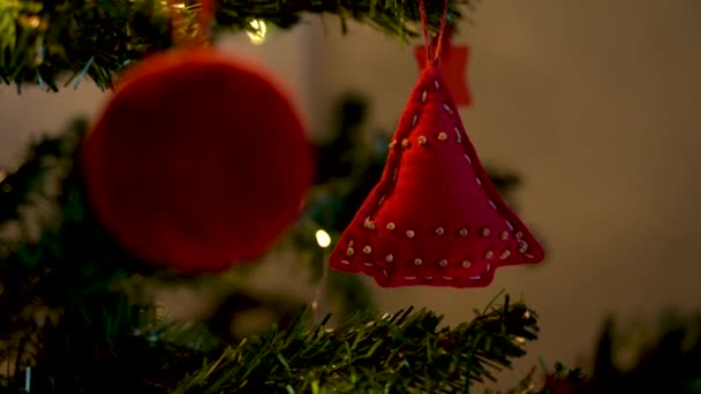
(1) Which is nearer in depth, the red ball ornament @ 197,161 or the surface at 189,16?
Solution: red ball ornament @ 197,161
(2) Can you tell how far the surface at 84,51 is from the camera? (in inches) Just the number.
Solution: 18.6
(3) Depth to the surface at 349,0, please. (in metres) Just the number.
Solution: 0.524
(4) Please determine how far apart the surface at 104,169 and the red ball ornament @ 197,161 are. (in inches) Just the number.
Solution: 1.3
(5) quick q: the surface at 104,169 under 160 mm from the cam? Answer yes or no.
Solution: No
